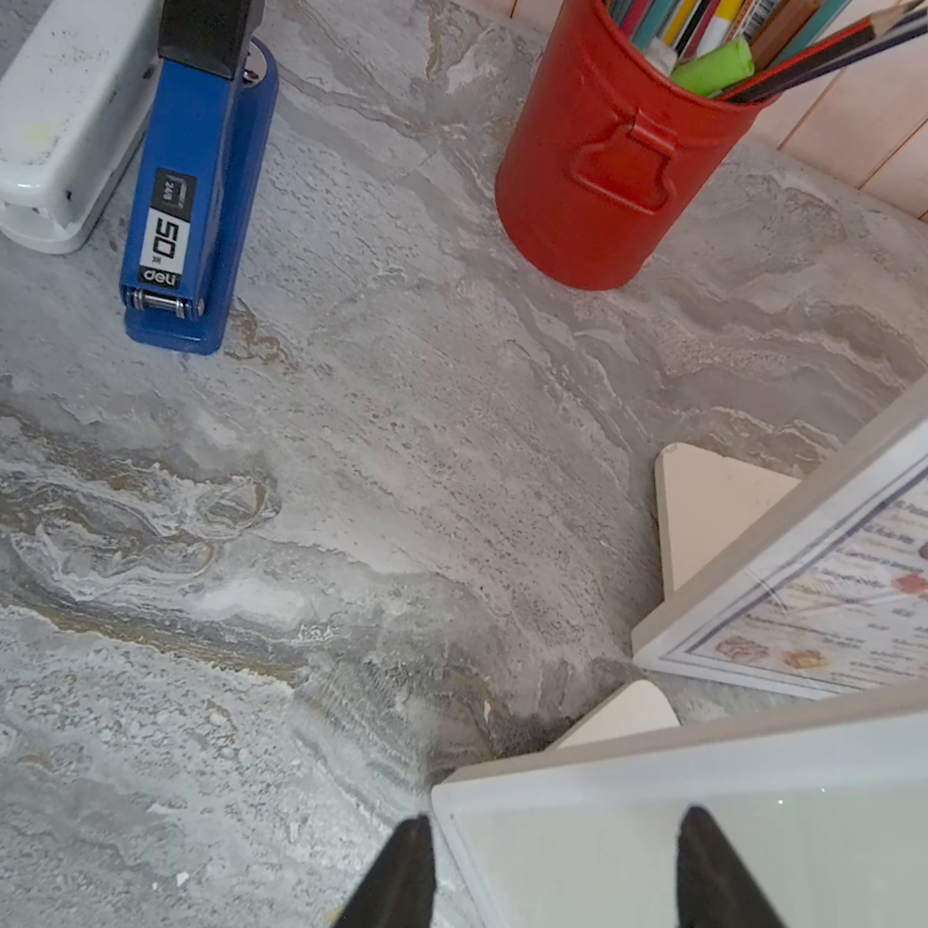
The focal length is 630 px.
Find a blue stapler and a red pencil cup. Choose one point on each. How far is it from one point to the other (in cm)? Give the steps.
Blue stapler: at (220, 73), depth ≈ 22.7 cm
Red pencil cup: at (616, 148), depth ≈ 24.6 cm
Difference in the image plane ≈ 14.6 cm
Depth difference = 24.6 - 22.7 = 1.9 cm
Straight-line distance = sqrt(difference in the image plane^2 + depth difference^2) = sqrt(14.6^2 + 1.9^2) = 14.7 cm
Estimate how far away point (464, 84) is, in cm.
33.4
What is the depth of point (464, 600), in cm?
25.8
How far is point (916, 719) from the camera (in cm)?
9.7
